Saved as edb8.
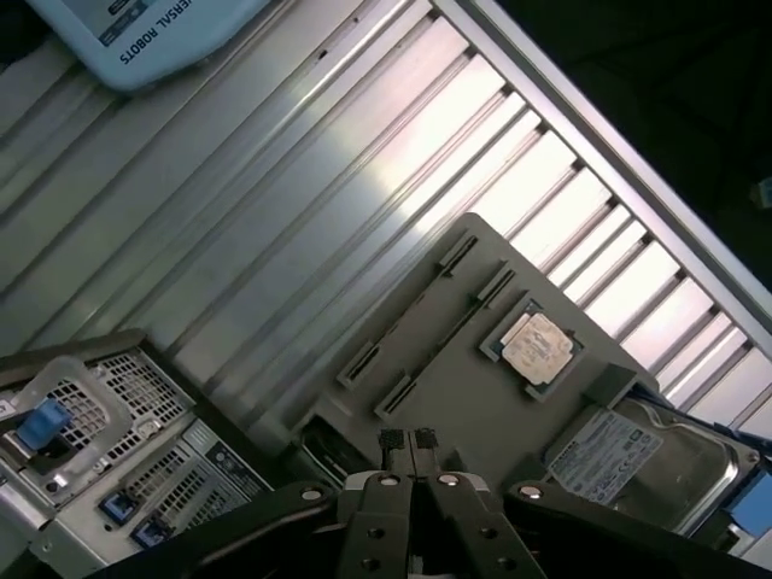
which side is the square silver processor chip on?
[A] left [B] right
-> B
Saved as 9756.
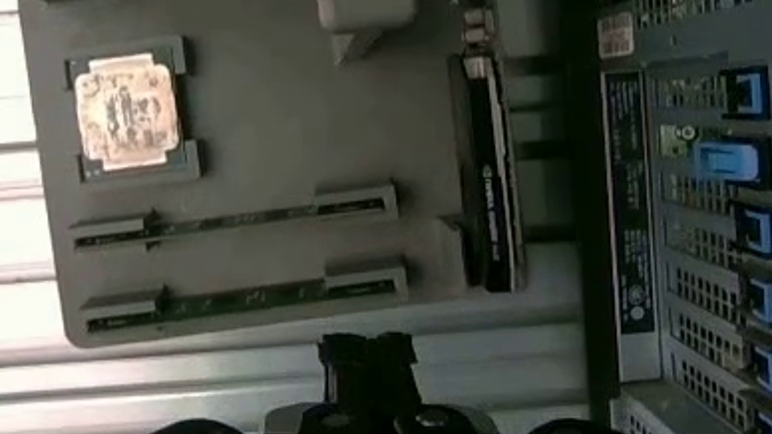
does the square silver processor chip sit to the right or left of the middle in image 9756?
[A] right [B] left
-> B
